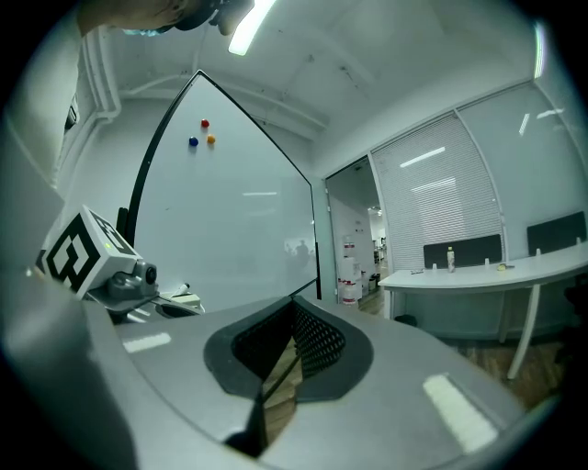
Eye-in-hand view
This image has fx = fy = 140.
Input: Judge whether the spot at (339, 231) lies more than 380 cm away from the camera. Answer yes or no.
Output: no
Input: I need to know which is nearer the camera, the spot at (344, 323) or the spot at (342, 183).
Output: spot at (344, 323)
Input: Quick one: depth of the spot at (395, 139)? Measure in centimetres.
Output: 136
Input: I want the one farther from the camera, the spot at (188, 274) or the spot at (402, 263).
Output: spot at (402, 263)
